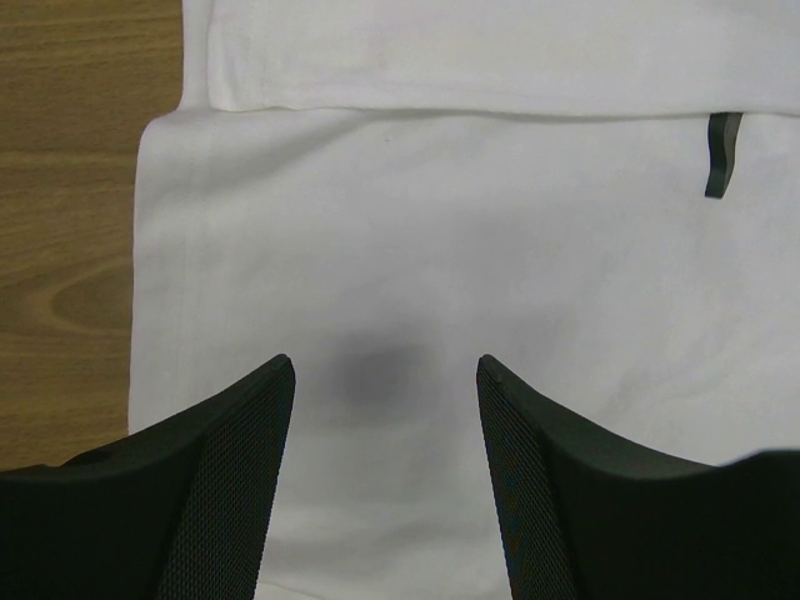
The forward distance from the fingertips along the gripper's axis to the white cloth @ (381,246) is 5.4 cm.
